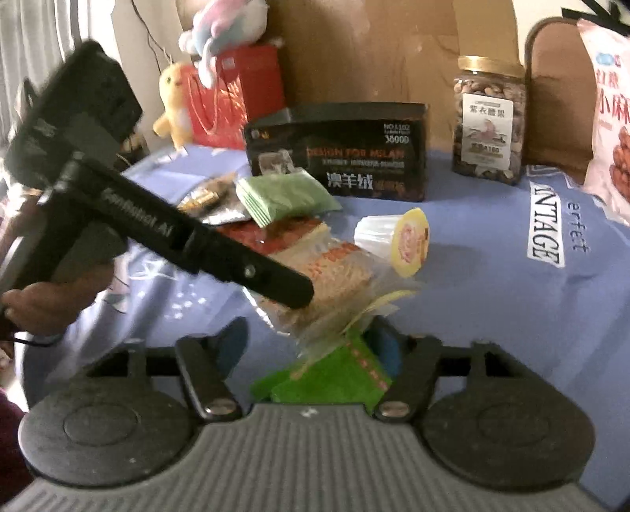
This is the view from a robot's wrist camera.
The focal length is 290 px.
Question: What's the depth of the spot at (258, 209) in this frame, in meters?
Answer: 0.235 meters

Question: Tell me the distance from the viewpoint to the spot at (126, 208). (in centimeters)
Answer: 9.8 centimeters

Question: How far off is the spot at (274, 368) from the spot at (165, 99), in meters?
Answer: 0.650 meters

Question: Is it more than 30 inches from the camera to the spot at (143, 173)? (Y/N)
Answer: N

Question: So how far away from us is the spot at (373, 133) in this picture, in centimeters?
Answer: 24.9 centimeters

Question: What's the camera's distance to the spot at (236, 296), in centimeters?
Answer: 20.6 centimeters

